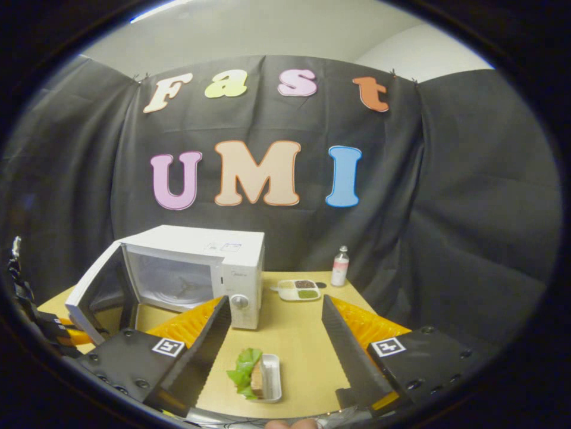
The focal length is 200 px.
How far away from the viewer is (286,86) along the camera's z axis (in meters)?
0.705

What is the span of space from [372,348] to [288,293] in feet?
2.173

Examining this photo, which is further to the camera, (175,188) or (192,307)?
(175,188)

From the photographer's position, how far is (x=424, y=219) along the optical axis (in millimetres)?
754

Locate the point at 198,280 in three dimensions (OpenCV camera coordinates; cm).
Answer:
(-32.2, 27.7, 61.3)

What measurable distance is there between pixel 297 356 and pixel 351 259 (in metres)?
0.627

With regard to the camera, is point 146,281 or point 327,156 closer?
point 146,281

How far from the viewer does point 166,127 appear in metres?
0.718

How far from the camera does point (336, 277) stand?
73.7 centimetres

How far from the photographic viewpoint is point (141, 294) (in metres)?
0.442

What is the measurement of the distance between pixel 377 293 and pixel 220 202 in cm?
100.2

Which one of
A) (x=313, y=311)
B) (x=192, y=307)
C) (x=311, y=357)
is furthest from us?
(x=313, y=311)

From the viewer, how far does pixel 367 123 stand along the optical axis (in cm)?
74.1

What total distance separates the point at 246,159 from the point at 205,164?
189 mm

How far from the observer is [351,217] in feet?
2.763

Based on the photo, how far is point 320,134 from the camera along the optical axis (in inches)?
29.61

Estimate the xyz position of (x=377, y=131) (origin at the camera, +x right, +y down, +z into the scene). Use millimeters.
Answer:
(442, -447, 751)

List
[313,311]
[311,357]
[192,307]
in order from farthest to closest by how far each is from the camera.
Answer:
[313,311] > [192,307] > [311,357]

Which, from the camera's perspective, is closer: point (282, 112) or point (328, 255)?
point (282, 112)

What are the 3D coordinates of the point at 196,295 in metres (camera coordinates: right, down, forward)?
(-0.290, 0.303, 0.522)

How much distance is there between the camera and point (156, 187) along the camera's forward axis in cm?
76.9

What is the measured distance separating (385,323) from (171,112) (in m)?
1.113

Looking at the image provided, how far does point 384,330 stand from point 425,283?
0.941 m
